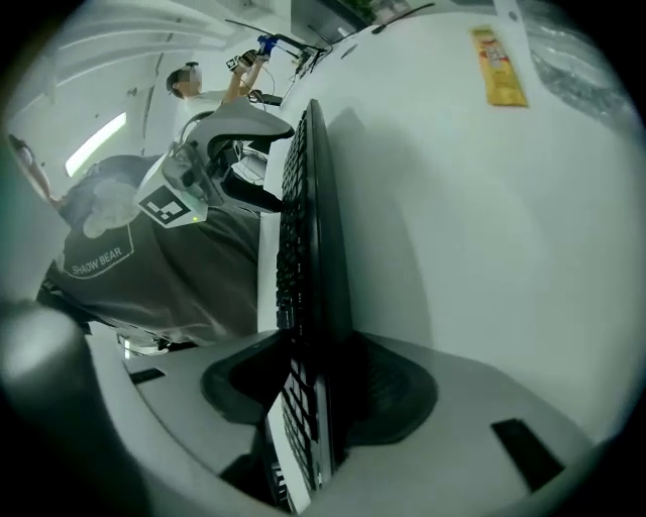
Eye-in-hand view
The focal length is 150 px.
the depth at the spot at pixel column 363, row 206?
Around 0.110 m.
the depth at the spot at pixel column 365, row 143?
Around 0.117 m.
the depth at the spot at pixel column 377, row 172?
Around 0.104 m.
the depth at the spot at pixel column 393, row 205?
Around 0.091 m.
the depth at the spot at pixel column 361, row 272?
Around 0.104 m.
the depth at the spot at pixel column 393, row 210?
Around 0.090 m.
